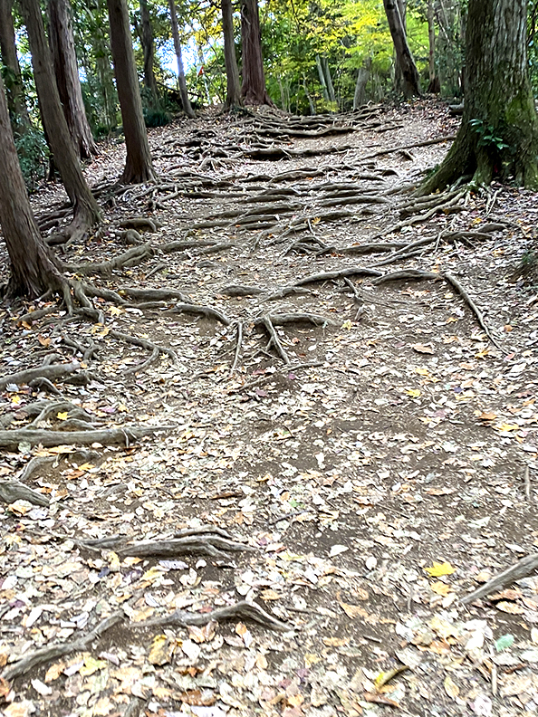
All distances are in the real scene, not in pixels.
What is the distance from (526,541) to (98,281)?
20.9ft

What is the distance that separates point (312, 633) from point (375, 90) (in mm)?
32377

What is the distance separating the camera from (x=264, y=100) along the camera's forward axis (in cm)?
2091

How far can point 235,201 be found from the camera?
11.7 meters

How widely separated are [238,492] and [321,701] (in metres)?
1.81

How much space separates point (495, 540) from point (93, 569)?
2391 mm

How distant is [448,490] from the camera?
168 inches

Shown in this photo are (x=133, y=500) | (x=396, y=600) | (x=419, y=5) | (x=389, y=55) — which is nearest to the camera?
(x=396, y=600)

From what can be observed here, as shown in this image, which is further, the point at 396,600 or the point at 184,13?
the point at 184,13

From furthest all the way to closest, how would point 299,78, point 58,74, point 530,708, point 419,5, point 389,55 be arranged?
point 299,78
point 389,55
point 419,5
point 58,74
point 530,708

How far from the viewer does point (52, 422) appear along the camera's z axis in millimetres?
5385

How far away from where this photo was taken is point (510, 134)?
8516mm

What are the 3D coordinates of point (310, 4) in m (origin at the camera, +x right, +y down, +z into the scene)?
(1.61, -13.66, 25.37)

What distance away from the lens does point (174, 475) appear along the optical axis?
15.8 feet

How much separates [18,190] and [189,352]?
2.73m

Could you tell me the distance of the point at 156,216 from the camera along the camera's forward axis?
1100 centimetres

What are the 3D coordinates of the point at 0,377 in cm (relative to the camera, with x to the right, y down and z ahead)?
(-250, 18, 606)

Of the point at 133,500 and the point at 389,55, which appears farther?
the point at 389,55

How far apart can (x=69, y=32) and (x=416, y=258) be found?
8.38 m

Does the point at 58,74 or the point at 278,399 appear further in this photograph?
the point at 58,74

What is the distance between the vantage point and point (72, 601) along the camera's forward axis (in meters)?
3.51

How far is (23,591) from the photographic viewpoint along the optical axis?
11.7 feet

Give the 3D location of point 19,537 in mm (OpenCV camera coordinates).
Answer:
(-1549, 1116, 3995)
